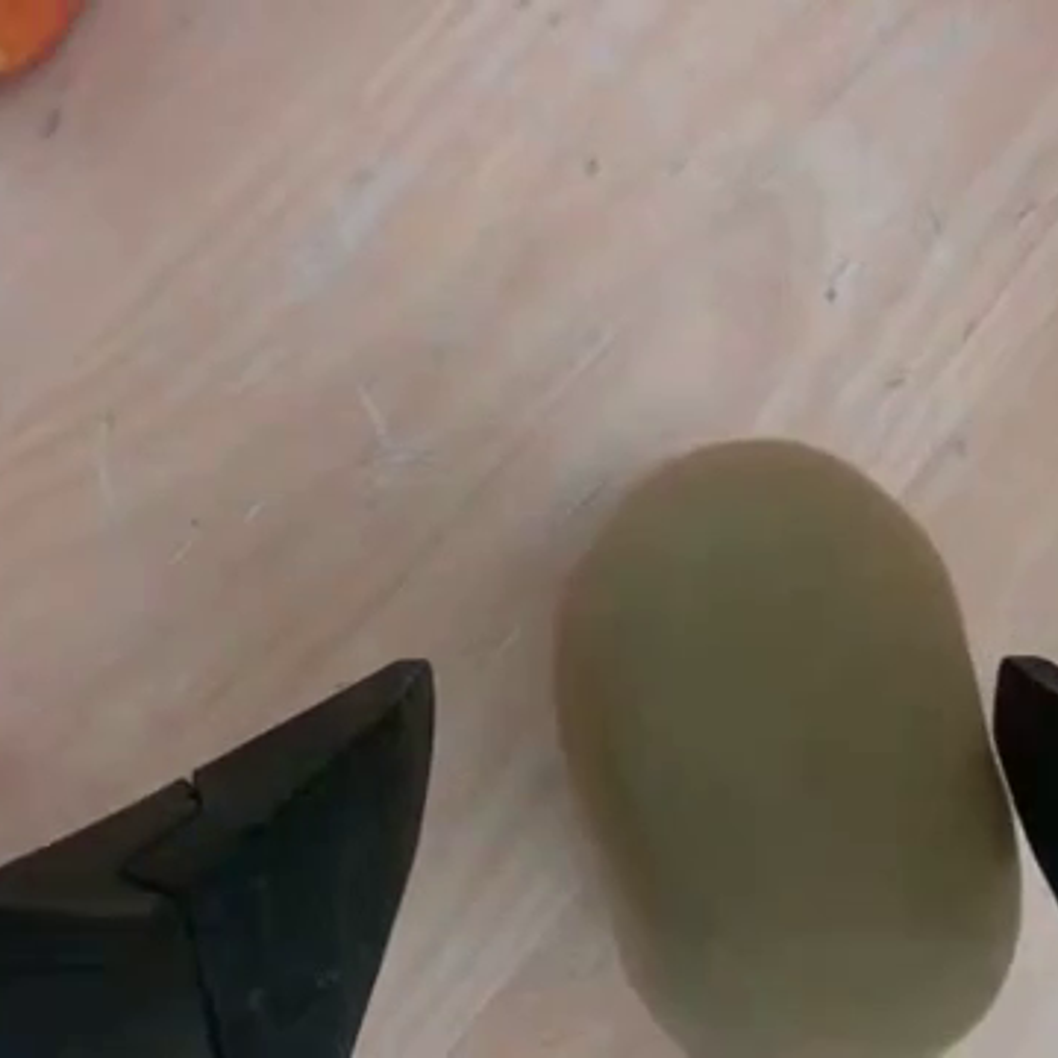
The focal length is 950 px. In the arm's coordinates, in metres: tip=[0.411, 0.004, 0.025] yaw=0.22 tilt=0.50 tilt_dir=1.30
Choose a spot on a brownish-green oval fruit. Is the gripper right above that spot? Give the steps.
Brownish-green oval fruit: pixel (768, 695)
Where the gripper would land: (714, 700)
Gap right in the image ≈ 0.003 m
Gap up in the image ≈ 0.001 m
Image right, in the arm's axes = (cos(yaw), sin(yaw)) = (cos(0.22), sin(0.22)) = (0.976, 0.218)
Image up, in the arm's axes = (-sin(yaw), cos(yaw)) = (-0.218, 0.976)
Move = gap right · image right + gap up · image up = 0.003 · (0.976, 0.218) + 0.001 · (-0.218, 0.976) = (0.003, 0.002) m
Target = tip + move = (0.411, 0.004) + (0.003, 0.002) = (0.414, 0.006) m
Distance to move = √(0.003² + 0.002²) = 0.004 m
Lined up (within 0.02 m)? 0.004 < 0.02, so yes
